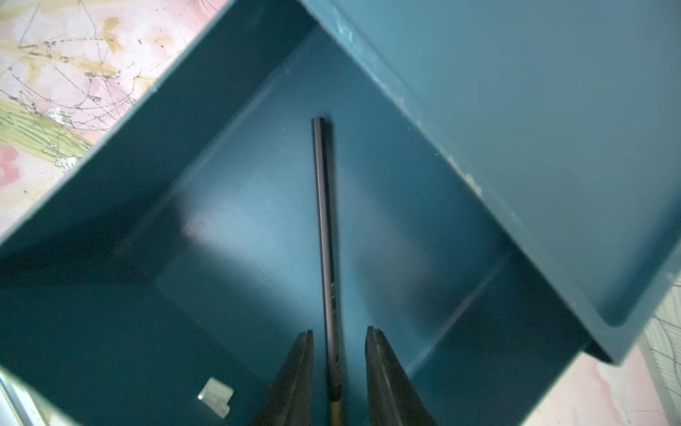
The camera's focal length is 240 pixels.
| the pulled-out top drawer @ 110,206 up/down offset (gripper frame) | up by 42 millimetres |
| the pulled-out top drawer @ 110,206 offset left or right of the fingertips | left by 100 millimetres |
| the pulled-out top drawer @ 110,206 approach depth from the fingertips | 30 millimetres |
